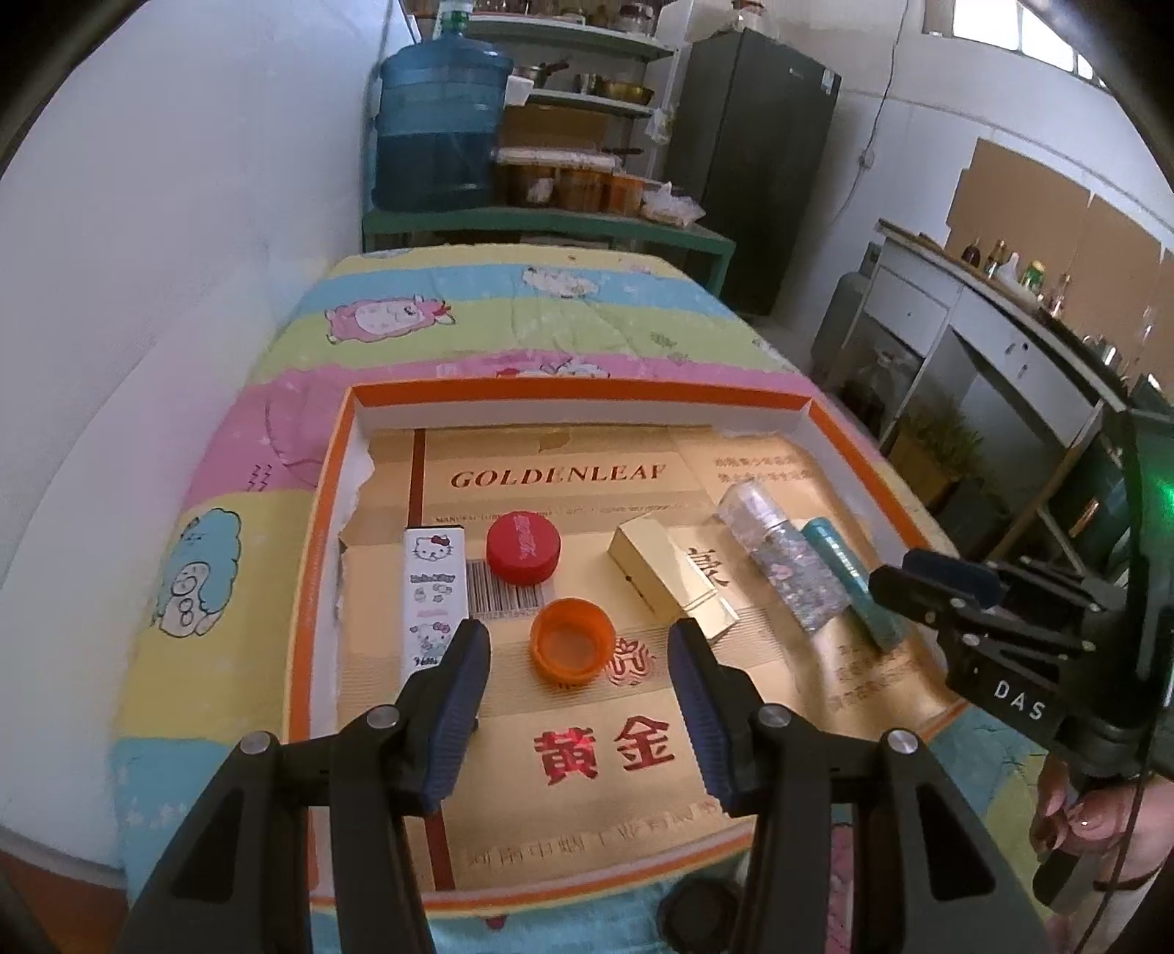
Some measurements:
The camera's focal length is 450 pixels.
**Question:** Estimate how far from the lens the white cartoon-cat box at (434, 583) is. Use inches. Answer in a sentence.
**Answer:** The depth of the white cartoon-cat box at (434, 583) is 6.2 inches.

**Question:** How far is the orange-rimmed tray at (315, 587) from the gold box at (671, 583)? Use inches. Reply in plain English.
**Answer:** Straight-line distance, the orange-rimmed tray at (315, 587) to the gold box at (671, 583): 5.2 inches.

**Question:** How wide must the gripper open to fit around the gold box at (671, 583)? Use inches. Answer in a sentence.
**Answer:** The estimated width of the gold box at (671, 583) is 1.0 inches.

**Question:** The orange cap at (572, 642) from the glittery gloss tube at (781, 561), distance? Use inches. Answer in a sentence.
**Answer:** A straight line from the orange cap at (572, 642) to the glittery gloss tube at (781, 561) would be 4.1 inches long.

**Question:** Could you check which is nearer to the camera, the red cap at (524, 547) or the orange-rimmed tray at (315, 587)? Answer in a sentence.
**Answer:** In the depth comparison of the red cap at (524, 547) and the orange-rimmed tray at (315, 587), the closer one is the orange-rimmed tray.

